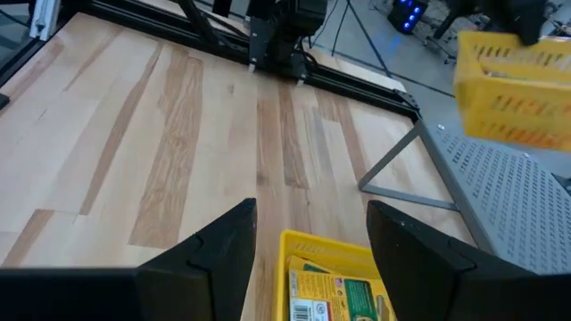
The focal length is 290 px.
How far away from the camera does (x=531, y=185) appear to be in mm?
370

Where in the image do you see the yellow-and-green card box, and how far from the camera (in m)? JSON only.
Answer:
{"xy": [335, 294], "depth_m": 0.299}

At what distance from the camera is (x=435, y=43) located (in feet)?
15.45

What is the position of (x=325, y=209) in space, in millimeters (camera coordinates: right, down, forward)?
(57, 69, 420)

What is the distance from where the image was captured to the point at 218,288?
0.06 m

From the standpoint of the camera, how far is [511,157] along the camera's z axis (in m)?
0.41

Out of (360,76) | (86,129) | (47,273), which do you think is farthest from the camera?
(360,76)

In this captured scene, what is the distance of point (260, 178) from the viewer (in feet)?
1.35

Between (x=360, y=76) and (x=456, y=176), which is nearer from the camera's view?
(x=456, y=176)

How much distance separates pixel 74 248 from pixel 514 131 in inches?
16.52

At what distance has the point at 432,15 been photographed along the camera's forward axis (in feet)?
15.93

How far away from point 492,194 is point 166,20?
600 mm

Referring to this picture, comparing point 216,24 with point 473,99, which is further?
point 216,24

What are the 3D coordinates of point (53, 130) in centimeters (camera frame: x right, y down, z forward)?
(-27.2, -3.6, 33.5)

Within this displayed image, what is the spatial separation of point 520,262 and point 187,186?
0.35 meters

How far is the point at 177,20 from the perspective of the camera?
0.56 meters

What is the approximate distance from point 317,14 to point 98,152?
1.364 ft

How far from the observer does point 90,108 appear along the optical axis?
14.78 inches
